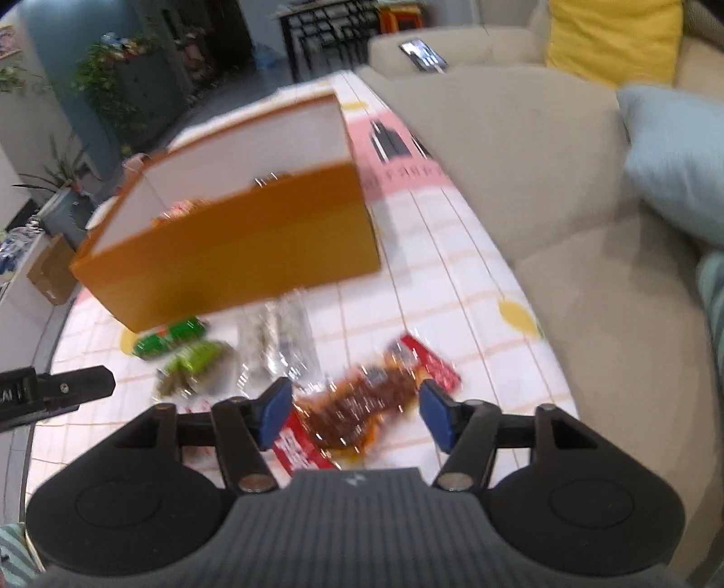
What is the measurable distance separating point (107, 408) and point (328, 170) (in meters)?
0.318

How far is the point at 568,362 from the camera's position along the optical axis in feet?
0.726

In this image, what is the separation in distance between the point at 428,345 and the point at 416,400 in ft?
0.149

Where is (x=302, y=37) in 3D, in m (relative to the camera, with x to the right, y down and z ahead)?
(-0.585, -2.811, 2.712)

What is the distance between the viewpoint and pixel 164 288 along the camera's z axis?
280mm

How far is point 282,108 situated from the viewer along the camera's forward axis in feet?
1.176

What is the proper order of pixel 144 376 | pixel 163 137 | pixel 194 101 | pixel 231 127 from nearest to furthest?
1. pixel 144 376
2. pixel 231 127
3. pixel 163 137
4. pixel 194 101

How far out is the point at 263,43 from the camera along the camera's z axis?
3.570 meters

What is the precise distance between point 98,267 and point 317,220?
0.213 metres

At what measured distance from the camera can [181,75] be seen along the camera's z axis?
3144 mm

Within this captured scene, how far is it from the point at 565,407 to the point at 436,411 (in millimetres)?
147

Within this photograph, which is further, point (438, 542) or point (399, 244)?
point (399, 244)

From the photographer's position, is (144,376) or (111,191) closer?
(144,376)

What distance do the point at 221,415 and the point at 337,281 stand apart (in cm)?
22.6

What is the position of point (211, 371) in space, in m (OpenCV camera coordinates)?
(-0.112, 0.051, 0.241)

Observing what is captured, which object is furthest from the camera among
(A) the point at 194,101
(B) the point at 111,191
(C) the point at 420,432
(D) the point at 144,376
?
(A) the point at 194,101

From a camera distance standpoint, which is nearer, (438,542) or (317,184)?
(438,542)

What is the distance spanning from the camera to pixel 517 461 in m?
0.174

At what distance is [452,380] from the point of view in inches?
8.70

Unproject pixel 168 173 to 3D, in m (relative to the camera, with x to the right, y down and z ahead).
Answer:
(-0.264, -0.183, 0.394)

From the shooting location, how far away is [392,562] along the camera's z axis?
37mm

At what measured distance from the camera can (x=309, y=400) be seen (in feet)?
0.719

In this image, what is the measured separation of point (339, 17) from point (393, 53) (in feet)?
9.223
